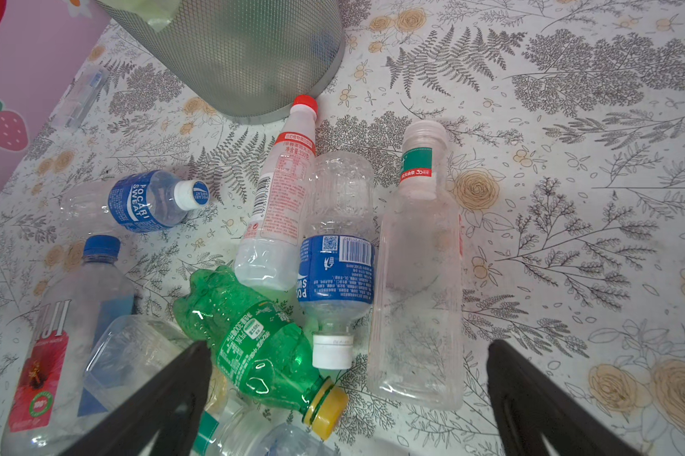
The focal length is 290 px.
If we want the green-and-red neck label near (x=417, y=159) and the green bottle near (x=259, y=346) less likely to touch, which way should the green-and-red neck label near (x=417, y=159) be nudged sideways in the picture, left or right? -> right
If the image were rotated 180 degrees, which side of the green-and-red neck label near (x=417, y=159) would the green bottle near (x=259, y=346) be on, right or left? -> right
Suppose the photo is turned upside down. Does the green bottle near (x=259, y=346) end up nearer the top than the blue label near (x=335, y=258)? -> yes
